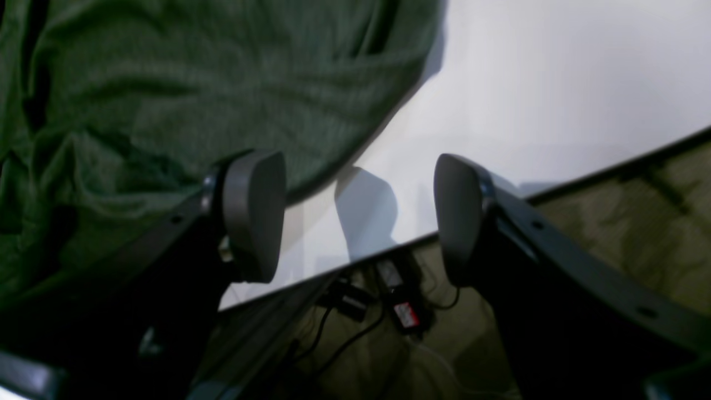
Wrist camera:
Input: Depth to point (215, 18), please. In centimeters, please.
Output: Estimated at 15.1 centimeters.
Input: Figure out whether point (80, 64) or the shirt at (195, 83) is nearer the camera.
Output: The closer one is the shirt at (195, 83).
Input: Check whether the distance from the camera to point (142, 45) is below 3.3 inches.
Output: no
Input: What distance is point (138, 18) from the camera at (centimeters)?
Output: 16.9 centimeters from the camera.
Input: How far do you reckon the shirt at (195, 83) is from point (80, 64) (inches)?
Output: 3.8 inches
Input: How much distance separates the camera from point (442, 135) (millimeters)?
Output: The camera is 142 millimeters from point (442, 135).
